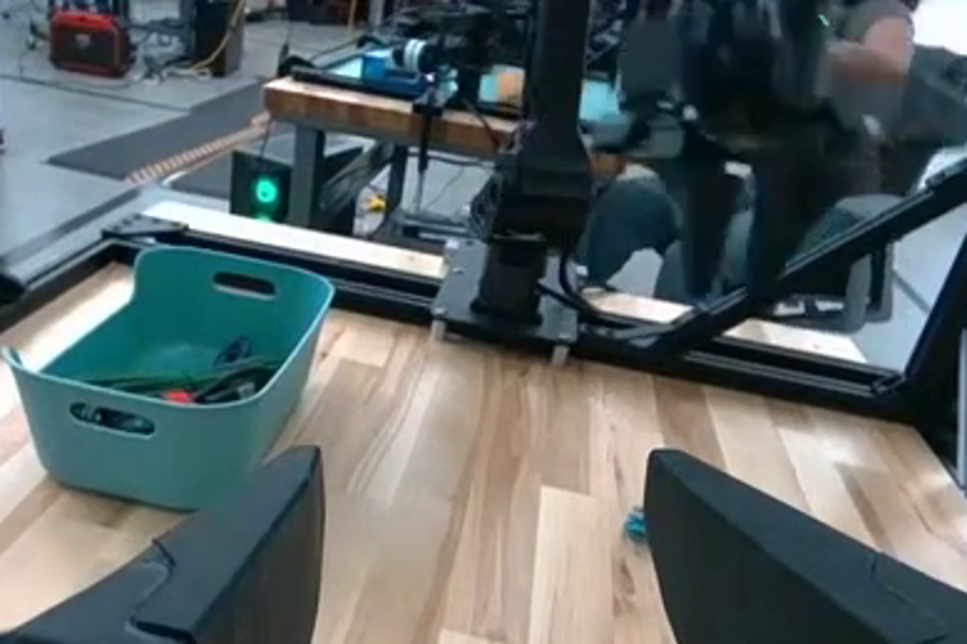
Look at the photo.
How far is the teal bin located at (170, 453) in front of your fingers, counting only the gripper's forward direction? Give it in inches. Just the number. 11
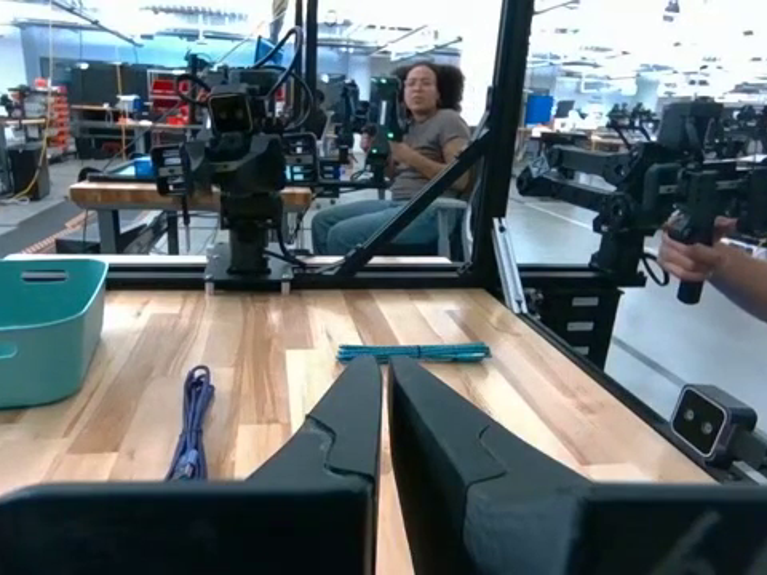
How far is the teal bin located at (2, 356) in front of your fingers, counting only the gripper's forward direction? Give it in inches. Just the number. 11
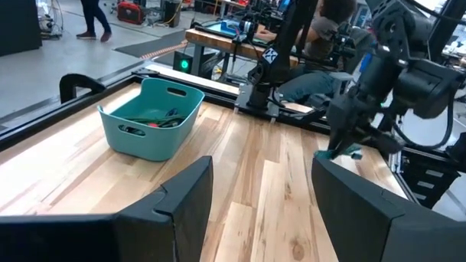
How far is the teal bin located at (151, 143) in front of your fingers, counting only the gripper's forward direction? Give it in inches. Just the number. 11
